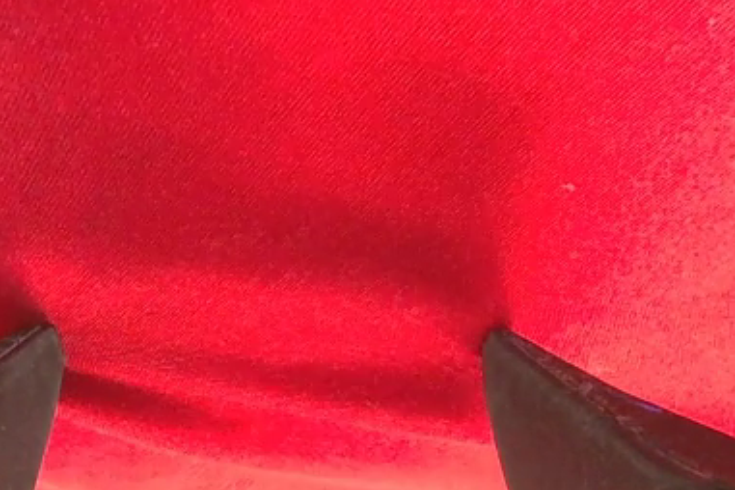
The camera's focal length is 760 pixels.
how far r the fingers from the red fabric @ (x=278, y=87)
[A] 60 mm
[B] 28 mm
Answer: [A] 60 mm
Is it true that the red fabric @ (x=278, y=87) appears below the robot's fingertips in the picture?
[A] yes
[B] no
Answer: [B] no
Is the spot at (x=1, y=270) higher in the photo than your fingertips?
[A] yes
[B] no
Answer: [A] yes
